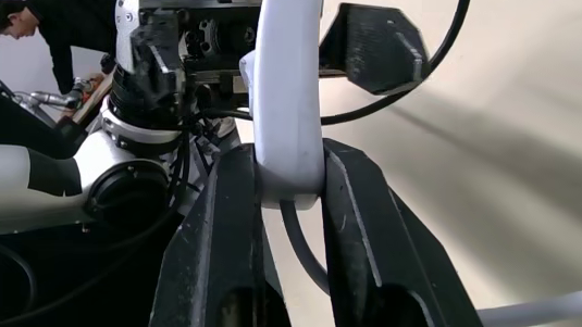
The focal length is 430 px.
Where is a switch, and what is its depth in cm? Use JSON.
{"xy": [289, 73], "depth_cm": 9.2}
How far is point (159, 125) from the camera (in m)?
0.34
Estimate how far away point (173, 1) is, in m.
0.19
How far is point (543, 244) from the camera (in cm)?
18.3
